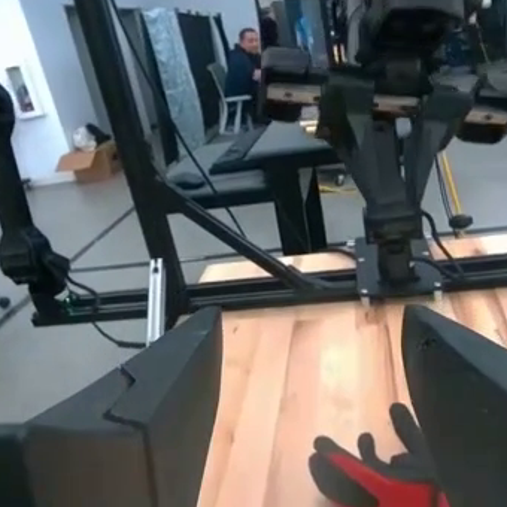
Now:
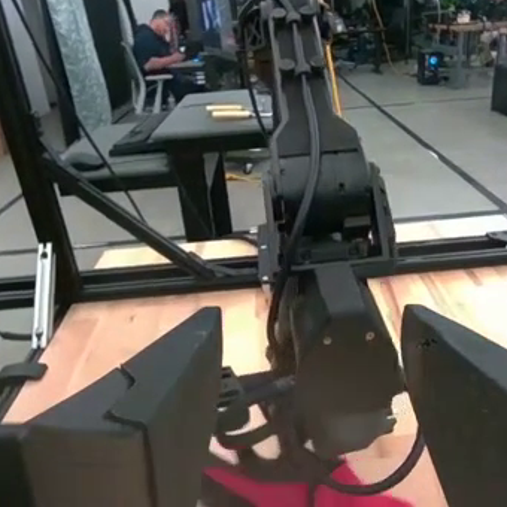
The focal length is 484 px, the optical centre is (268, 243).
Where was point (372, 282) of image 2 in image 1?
[476, 295]
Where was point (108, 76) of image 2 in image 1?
[202, 98]
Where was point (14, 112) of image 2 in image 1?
[129, 139]
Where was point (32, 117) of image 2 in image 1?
[145, 143]
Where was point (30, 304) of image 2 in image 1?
[144, 315]
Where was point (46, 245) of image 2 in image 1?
[157, 260]
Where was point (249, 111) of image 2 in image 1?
hidden
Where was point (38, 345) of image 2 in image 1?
hidden
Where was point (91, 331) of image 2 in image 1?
hidden
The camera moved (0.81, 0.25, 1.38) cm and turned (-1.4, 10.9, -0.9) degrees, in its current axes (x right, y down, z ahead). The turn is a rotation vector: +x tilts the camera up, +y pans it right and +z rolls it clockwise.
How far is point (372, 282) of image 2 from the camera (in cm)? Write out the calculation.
Match in image 1: (476, 295)
Lens distortion: small
With the camera's turn undone = (476, 295) rotated by (1.4, -10.9, 0.9) degrees = (373, 283)
Disparity in x = 373 - 372 = 1 px, too small to triangulate
Depth ≈ 73.7 cm
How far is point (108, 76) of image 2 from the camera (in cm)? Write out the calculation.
Match in image 1: (202, 98)
Lens distortion: small
With the camera's turn undone = (202, 98) rotated by (1.4, -10.9, 0.9) degrees = (106, 76)
Disparity in x = 106 - 108 = -2 px, too small to triangulate
Depth ≈ 500.7 cm
